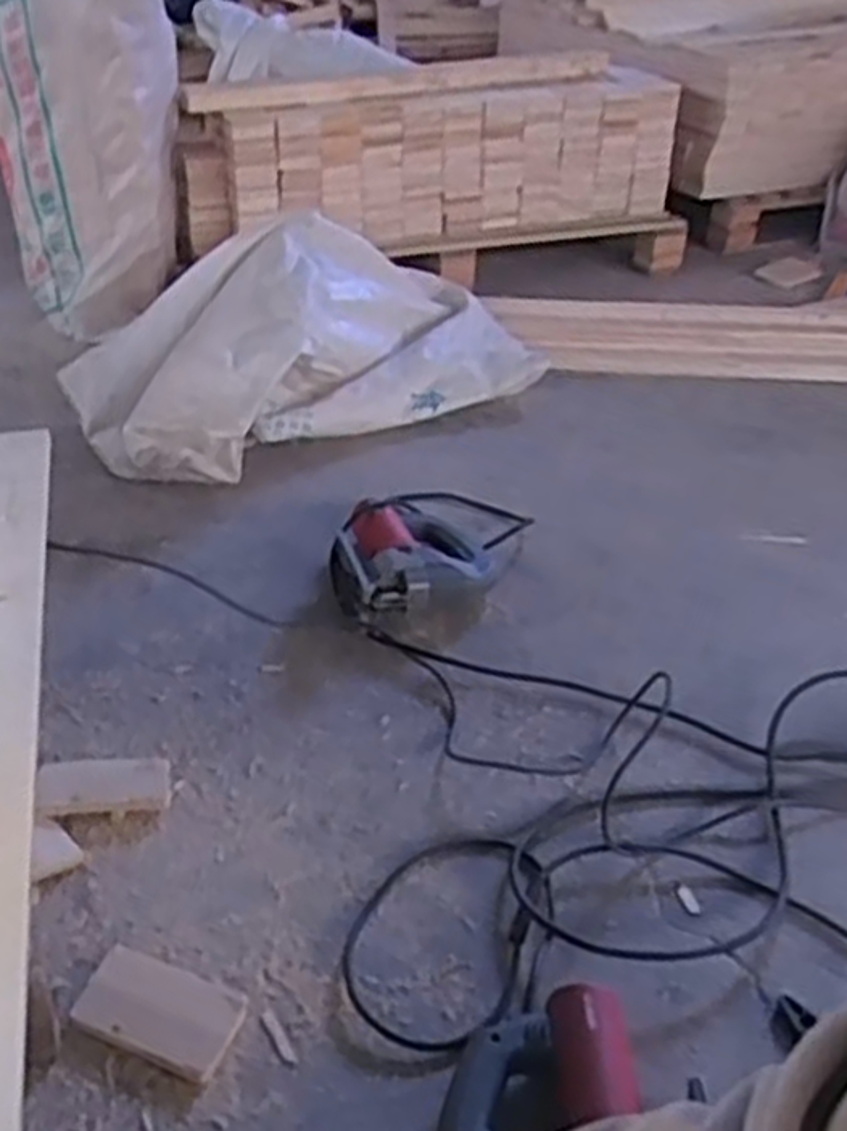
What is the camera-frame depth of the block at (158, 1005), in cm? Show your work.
Edge pixels: (87, 981), (229, 1046)
True span across the view ~ 14.1 cm
Span in the image = sqrt((229 - 87)**2 + (1046 - 981)**2) = 156 px
Focal length ~ 1140 px
Depth = focal length * true span / span in the image = 1140 * 14.1 / 156 = 103.0 cm
